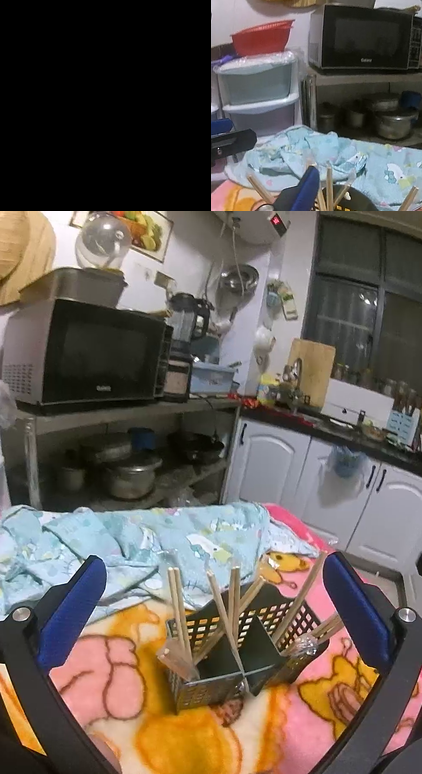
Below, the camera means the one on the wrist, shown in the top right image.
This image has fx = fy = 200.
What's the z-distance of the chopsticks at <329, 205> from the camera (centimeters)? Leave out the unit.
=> 27.6
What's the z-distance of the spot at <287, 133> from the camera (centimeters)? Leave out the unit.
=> 74.7
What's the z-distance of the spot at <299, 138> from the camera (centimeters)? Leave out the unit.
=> 71.0
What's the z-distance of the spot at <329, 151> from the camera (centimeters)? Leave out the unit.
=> 58.1
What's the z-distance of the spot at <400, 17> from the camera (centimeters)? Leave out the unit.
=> 73.3
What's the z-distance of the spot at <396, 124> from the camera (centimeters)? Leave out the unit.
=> 91.0
